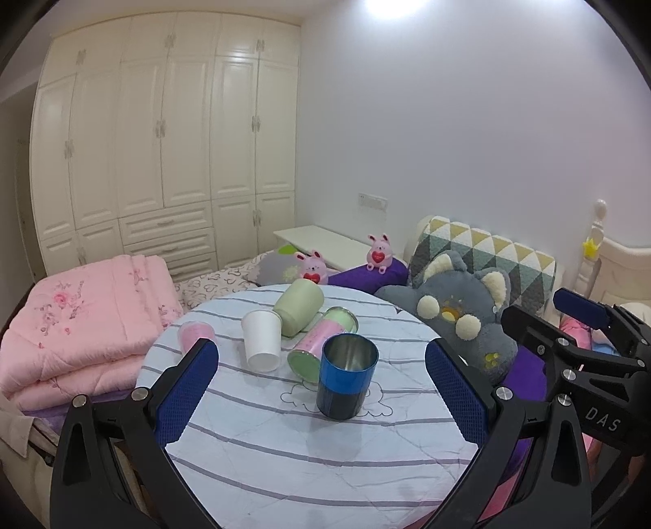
Which of the pink cup @ x=191, y=331 or the grey plush toy would a ball rolled straight from the camera at constant speed take longer to hit, if aimed at each in turn?
Answer:
the grey plush toy
In standard pixel coordinates, does the pink cup @ x=191, y=331 have a smaller x-coordinate than the grey plush toy?
Answer:
yes
Which way do you tap the white cup @ x=261, y=326, right or left in this view, to open the gap between it and the grey plush toy?
Answer:
left
